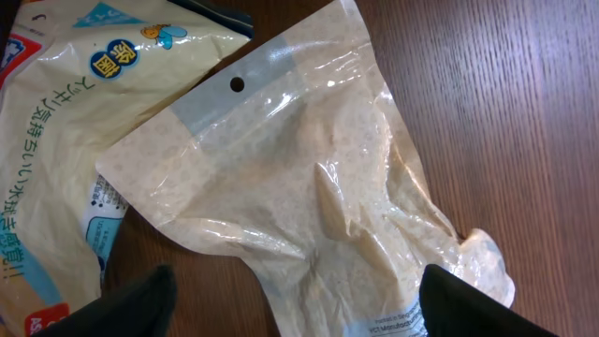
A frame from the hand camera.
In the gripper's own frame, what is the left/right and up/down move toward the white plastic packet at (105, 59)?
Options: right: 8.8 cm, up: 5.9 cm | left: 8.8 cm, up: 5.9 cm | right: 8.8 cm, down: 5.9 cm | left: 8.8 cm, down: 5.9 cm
left: 8.8 cm, up: 5.9 cm
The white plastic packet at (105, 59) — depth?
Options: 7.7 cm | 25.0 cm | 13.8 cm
13.8 cm
